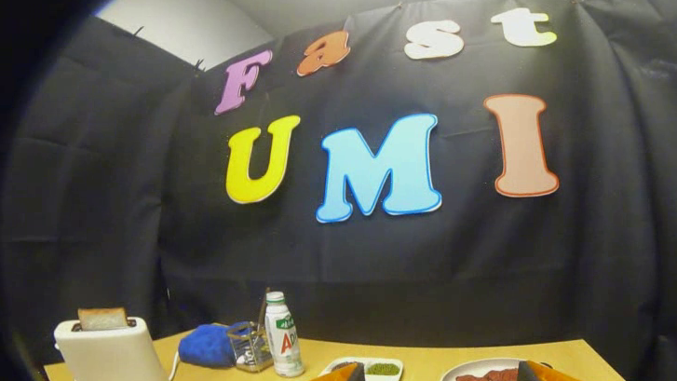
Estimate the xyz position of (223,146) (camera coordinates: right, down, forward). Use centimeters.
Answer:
(-45.5, -20.6, 112.0)

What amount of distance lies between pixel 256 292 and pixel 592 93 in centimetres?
117.5

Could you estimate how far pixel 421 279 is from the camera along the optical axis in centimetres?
67.3

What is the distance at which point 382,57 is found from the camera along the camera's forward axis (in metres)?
0.933

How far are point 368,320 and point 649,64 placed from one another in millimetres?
1156

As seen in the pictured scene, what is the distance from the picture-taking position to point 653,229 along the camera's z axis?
41.6 centimetres

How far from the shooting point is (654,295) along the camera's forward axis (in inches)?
14.60

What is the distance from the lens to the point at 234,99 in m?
1.197

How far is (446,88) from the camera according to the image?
31.25 inches

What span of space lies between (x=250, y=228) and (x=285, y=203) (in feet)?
0.503

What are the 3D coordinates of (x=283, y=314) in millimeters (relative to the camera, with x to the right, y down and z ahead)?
(-119, 258, 535)

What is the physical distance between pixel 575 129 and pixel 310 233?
0.775 meters

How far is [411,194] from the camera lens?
74.5 cm

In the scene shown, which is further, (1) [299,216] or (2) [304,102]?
(2) [304,102]

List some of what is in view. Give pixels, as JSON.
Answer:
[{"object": "small clear container", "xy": [248, 344]}]

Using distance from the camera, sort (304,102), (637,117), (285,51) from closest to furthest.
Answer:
(637,117)
(304,102)
(285,51)

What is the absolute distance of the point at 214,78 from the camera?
1349 mm

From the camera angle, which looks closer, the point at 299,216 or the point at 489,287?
the point at 489,287
